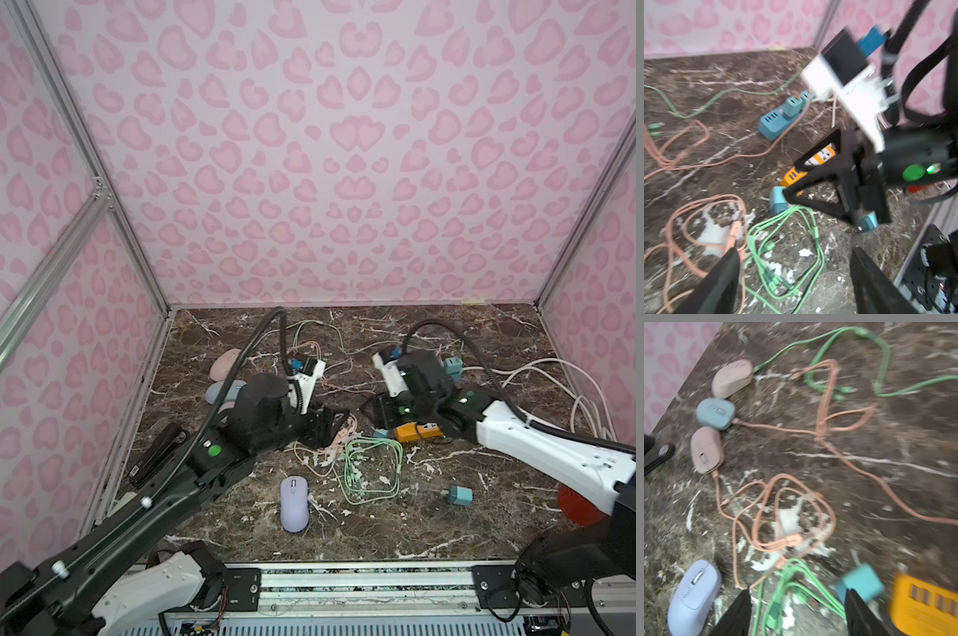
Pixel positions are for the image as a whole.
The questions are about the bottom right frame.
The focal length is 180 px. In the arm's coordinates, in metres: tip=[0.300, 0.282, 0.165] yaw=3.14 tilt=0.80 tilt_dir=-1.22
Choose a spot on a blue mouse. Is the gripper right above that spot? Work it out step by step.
Blue mouse: pixel (715, 413)
Going straight down, the gripper lands at: (836, 551)
Gap right in the image ≈ -0.235 m
Gap up in the image ≈ 0.248 m
Image right, in the arm's axes = (cos(yaw), sin(yaw)) = (cos(3.14), sin(3.14)) = (-1.000, 0.002)
Image up, in the arm's axes = (-sin(yaw), cos(yaw)) = (-0.002, -1.000)
Move = gap right × image right + gap up × image up = -0.235 × (-1.000, 0.002) + 0.248 × (-0.002, -1.000) = (0.235, -0.248) m
New position = tip + move = (0.300, 0.282) + (0.235, -0.248) = (0.535, 0.034) m
Length of the move = √(0.235² + (-0.248)²) = 0.342 m
Lined up (within 0.02 m)? 0.342 ≥ 0.02, so no
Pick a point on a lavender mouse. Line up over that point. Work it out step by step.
Lavender mouse: pixel (695, 597)
Going straight down, the gripper lands at: (836, 551)
Gap right in the image ≈ -0.200 m
Gap up in the image ≈ -0.062 m
Image right, in the arm's axes = (cos(yaw), sin(yaw)) = (cos(3.14), sin(3.14)) = (-1.000, 0.002)
Image up, in the arm's axes = (-sin(yaw), cos(yaw)) = (-0.002, -1.000)
Move = gap right × image right + gap up × image up = -0.200 × (-1.000, 0.002) + (-0.062) × (-0.002, -1.000) = (0.200, 0.062) m
New position = tip + move = (0.300, 0.282) + (0.200, 0.062) = (0.500, 0.344) m
Length of the move = √(0.200² + 0.062²) = 0.209 m
Already lined up (within 0.02 m)? 0.209 ≥ 0.02, so no
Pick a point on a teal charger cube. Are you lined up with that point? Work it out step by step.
Teal charger cube: pixel (859, 583)
Going straight down, the gripper lands at: (836, 551)
Gap right in the image ≈ 0.027 m
Gap up in the image ≈ -0.026 m
Image right, in the arm's axes = (cos(yaw), sin(yaw)) = (cos(3.14), sin(3.14)) = (-1.000, 0.002)
Image up, in the arm's axes = (-sin(yaw), cos(yaw)) = (-0.002, -1.000)
Move = gap right × image right + gap up × image up = 0.027 × (-1.000, 0.002) + (-0.026) × (-0.002, -1.000) = (-0.027, 0.026) m
New position = tip + move = (0.300, 0.282) + (-0.027, 0.026) = (0.273, 0.308) m
Length of the move = √((-0.027)² + 0.026²) = 0.037 m
Lined up (within 0.02 m)? 0.037 ≥ 0.02, so no
